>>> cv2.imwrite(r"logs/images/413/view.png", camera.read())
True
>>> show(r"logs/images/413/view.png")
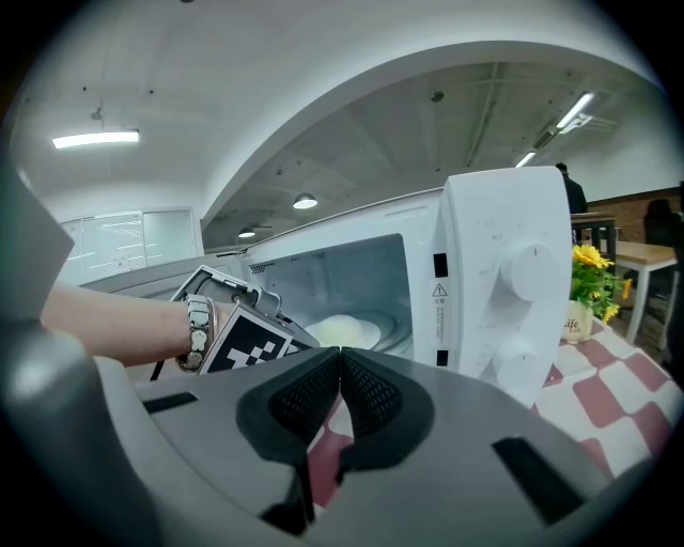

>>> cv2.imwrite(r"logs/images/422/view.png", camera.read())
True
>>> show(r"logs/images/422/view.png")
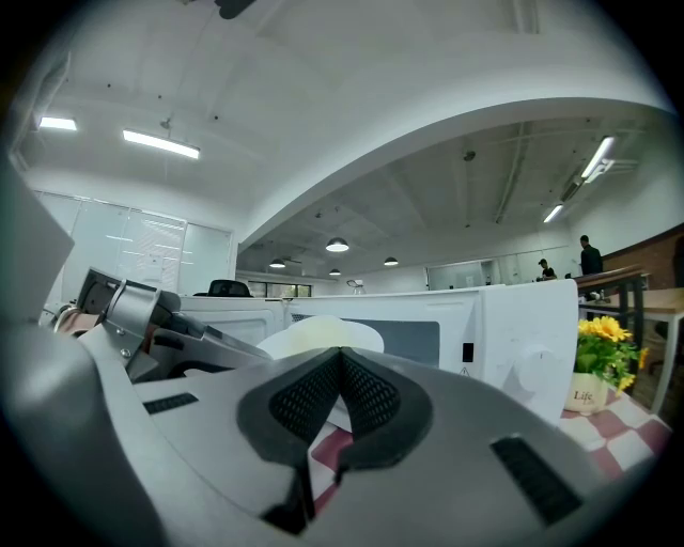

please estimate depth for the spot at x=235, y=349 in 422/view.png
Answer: 105mm
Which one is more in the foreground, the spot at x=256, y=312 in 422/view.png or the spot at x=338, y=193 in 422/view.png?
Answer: the spot at x=256, y=312 in 422/view.png
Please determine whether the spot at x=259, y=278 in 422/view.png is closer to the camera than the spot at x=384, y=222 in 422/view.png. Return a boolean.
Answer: false
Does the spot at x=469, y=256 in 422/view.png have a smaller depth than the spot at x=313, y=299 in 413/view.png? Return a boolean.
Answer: false
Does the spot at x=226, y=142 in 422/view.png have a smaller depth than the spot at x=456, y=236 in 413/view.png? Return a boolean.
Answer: false
